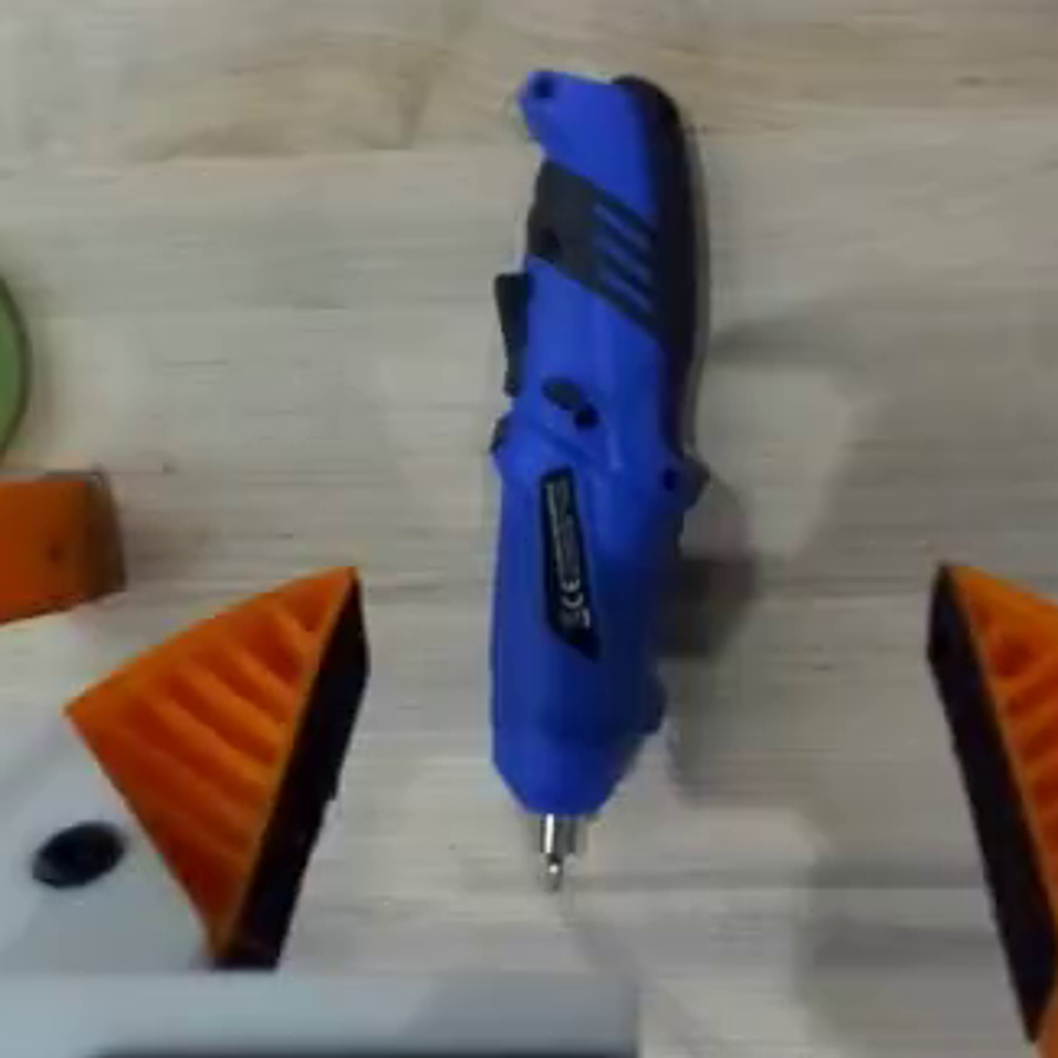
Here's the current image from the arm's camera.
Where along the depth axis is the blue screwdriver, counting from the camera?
By my estimate, the blue screwdriver is 317 millimeters from the camera.
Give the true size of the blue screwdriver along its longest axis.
Judging from the image, the blue screwdriver is about 196 millimeters long.
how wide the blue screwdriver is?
From the image, the width of the blue screwdriver is estimated at 56 millimeters.
